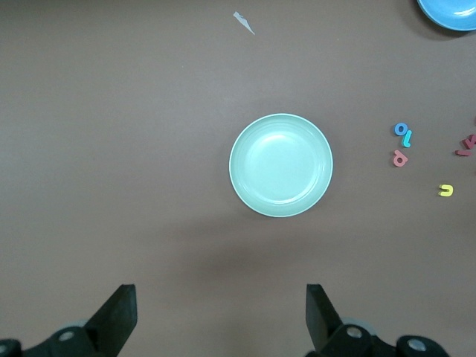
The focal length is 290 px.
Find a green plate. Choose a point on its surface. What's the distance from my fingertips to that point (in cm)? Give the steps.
Where the fingertips would meet: at (222, 290), depth ≈ 16.4 cm
Green plate: at (281, 165), depth ≈ 56.5 cm
Ahead = object depth − fingertip depth = 56.5 − 16.4 = 40.1 cm
Right of the fingertips ≈ 9.1 cm
Down from the fingertips ≈ -9.4 cm
Total distance = √(ahead² + right² + down²) = √(40.1² + 9.1² + (-9.4)²) = 42.2 cm
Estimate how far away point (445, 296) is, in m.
0.60
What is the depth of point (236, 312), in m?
0.60
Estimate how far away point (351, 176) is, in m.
0.57
